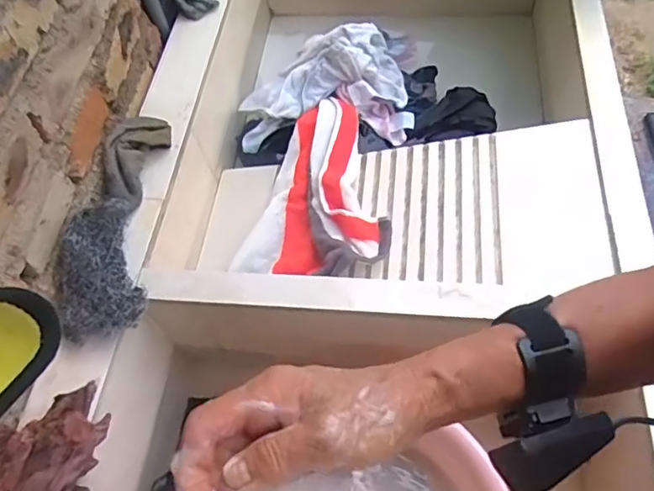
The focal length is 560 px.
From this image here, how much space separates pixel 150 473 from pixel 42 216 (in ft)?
0.923

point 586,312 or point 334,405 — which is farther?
point 586,312

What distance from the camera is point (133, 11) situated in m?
0.697

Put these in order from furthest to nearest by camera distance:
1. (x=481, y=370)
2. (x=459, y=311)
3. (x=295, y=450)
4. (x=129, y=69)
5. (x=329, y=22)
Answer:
1. (x=329, y=22)
2. (x=129, y=69)
3. (x=459, y=311)
4. (x=481, y=370)
5. (x=295, y=450)

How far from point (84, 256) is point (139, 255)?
0.059 metres

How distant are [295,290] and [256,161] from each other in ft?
1.021

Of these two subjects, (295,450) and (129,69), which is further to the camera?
(129,69)

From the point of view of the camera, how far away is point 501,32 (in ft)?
3.156

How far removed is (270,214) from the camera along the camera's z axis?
687mm

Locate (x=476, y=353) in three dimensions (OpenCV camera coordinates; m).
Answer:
(0.080, 0.058, 0.298)

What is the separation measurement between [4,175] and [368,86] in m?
0.479

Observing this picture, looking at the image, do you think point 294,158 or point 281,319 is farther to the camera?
point 294,158

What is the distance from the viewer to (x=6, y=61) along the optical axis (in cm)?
46.3

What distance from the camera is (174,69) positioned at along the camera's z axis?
28.73 inches

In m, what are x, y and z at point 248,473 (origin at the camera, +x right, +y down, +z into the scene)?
(-0.037, 0.107, 0.261)

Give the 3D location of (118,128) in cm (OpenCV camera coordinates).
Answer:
(-23.7, -13.4, 63.6)

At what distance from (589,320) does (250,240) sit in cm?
43.7

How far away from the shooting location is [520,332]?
1.005ft

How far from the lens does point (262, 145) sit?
781 millimetres

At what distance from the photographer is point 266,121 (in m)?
0.791

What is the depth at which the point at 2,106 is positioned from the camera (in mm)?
464

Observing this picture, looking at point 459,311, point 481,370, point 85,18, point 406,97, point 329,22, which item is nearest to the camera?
point 481,370

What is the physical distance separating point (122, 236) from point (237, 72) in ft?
1.283
